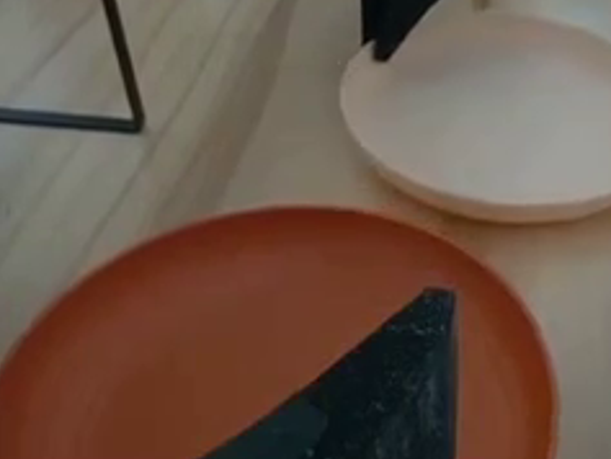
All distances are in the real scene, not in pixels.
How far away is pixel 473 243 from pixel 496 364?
0.086m

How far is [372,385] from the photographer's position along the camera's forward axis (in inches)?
3.05

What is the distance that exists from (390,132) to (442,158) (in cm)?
3.6

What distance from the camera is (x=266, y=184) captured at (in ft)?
1.438

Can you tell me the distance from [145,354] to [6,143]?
188 mm

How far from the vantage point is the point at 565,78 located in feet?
1.611

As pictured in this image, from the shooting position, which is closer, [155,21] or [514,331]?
[514,331]

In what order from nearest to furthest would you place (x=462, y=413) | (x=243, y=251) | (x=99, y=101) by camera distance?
(x=462, y=413), (x=243, y=251), (x=99, y=101)

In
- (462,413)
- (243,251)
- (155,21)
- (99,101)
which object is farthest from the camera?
(155,21)

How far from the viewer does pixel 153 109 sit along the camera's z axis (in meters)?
0.497

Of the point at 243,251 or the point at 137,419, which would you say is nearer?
the point at 137,419

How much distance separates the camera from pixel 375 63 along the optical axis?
501 mm

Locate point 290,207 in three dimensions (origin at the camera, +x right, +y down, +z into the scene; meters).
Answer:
(-0.005, -0.010, 0.382)

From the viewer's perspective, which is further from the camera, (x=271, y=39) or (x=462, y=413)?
(x=271, y=39)

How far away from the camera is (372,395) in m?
0.075

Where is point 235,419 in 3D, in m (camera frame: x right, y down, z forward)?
(-0.024, 0.070, 0.325)

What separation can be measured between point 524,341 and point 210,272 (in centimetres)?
14.0

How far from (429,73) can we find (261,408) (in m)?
0.256

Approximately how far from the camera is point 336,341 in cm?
34.8

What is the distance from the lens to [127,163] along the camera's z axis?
18.12 inches

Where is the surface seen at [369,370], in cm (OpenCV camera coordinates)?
(0.6, 1.3, 8.1)

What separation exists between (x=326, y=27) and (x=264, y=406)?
30.7cm

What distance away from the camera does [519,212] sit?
1.269 feet
